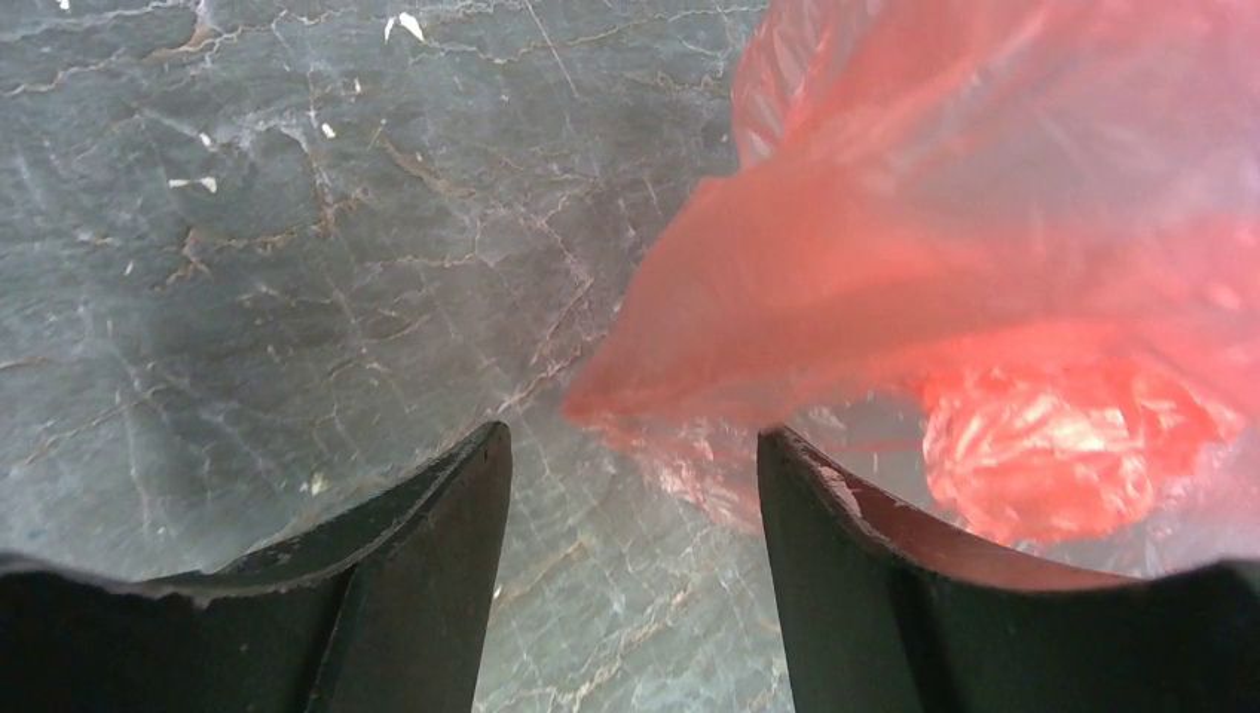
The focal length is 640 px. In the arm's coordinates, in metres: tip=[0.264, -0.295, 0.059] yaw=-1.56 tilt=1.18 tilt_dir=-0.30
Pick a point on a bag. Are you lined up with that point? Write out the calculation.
Bag: pixel (684, 401)
Where the gripper would land if it went straight down: (533, 448)
Error right in the picture: about 0.013 m
Error up in the picture: about 0.009 m
Picture right, in the arm's axes = (cos(yaw), sin(yaw)) = (cos(-1.56), sin(-1.56)) = (0.011, -1.000)
Picture up, in the arm's axes = (-sin(yaw), cos(yaw)) = (1.000, 0.011)
Move = error right * picture right + error up * picture up = 0.013 * (0.011, -1.000) + 0.009 * (1.000, 0.011) = (0.009, -0.013) m
Goal = tip + move = (0.264, -0.295) + (0.009, -0.013) = (0.273, -0.308) m
Distance to move = sqrt(0.009^2 + (-0.013)^2) = 0.016 m
Lined up (within 0.02 m)? 0.016 < 0.02, so yes
